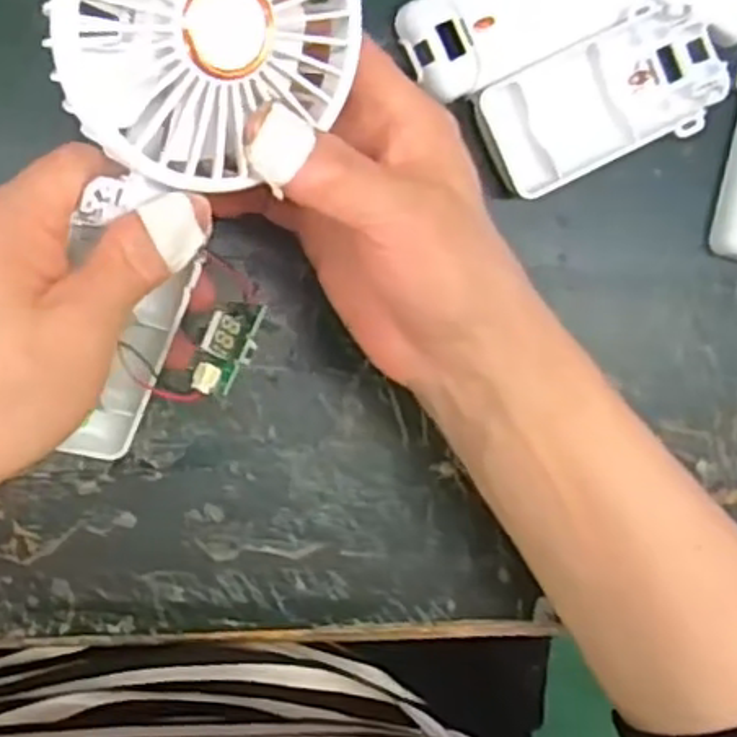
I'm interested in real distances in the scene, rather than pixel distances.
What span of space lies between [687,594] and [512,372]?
0.087m

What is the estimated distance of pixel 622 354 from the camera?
391 mm

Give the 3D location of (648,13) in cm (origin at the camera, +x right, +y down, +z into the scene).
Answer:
(10.2, -13.5, 36.8)

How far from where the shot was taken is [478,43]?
34.9 cm

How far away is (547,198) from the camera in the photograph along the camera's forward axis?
14.67 inches

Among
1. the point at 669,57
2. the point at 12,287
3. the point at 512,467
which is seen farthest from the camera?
the point at 669,57

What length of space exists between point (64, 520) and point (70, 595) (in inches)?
1.14

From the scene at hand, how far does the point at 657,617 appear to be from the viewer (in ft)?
1.017

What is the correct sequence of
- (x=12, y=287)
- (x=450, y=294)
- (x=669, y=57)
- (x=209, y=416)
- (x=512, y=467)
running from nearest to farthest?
(x=12, y=287)
(x=450, y=294)
(x=512, y=467)
(x=209, y=416)
(x=669, y=57)

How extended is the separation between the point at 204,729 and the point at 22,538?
0.319 feet

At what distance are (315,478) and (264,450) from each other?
0.022 meters

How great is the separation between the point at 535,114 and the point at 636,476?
0.465 feet

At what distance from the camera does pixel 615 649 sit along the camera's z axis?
329mm

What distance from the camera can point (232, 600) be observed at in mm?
347

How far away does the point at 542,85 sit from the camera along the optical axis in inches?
14.14

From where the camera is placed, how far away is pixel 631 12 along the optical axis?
14.39 inches

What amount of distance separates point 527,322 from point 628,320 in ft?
0.391

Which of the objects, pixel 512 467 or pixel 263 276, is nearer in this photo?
pixel 512 467

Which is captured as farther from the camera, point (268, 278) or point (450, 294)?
point (268, 278)

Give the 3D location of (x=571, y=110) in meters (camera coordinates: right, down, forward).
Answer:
(0.074, -0.099, 0.365)

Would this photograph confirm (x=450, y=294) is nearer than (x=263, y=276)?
Yes

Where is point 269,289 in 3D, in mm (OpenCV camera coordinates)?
(-38, -30, 344)

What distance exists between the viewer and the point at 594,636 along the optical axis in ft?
1.089
